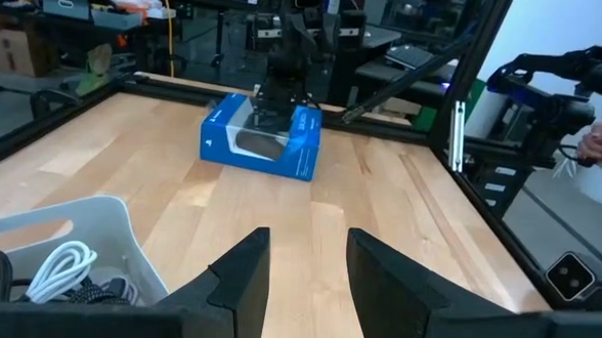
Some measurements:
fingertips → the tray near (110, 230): 26.6 cm
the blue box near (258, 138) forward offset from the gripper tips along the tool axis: 43.3 cm
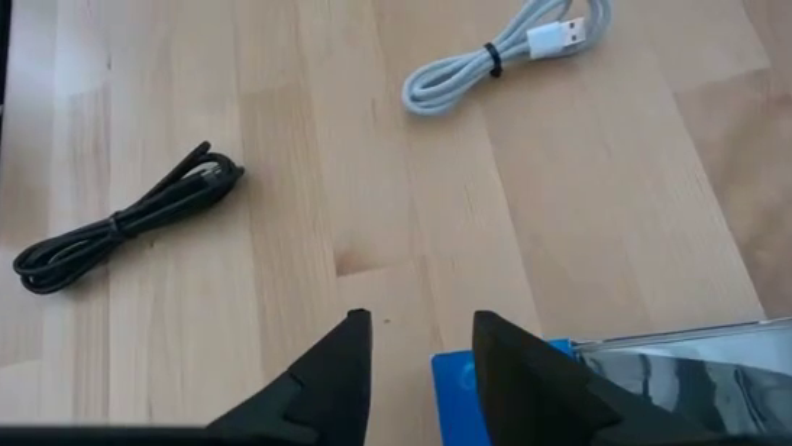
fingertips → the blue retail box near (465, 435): 5.1 cm
